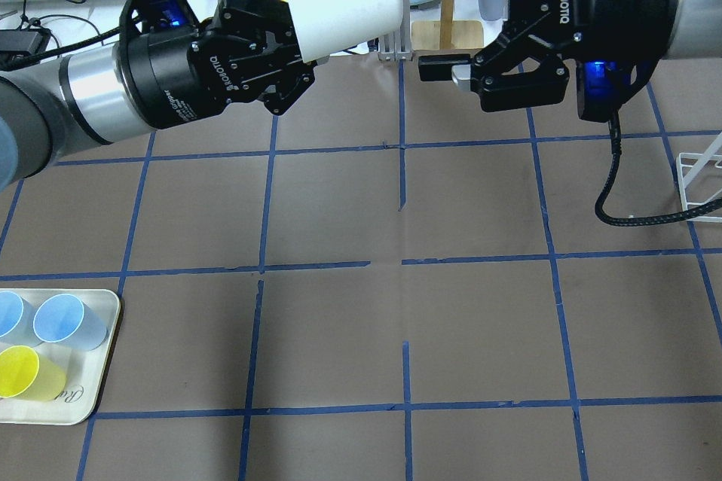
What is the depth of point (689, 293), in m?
0.834
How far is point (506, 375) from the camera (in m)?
0.796
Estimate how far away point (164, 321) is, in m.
0.864
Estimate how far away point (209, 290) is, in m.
0.884
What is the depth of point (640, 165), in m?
0.940
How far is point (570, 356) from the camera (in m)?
0.803
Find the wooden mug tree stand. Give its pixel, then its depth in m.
(448, 33), 1.167 m
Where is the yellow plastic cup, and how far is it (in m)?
(16, 372), 0.807 m
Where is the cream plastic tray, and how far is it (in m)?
(26, 357), 0.789 m
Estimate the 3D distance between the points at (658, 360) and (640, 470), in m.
0.165
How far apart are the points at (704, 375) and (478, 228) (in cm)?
40.8
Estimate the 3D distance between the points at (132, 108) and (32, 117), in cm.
6.9
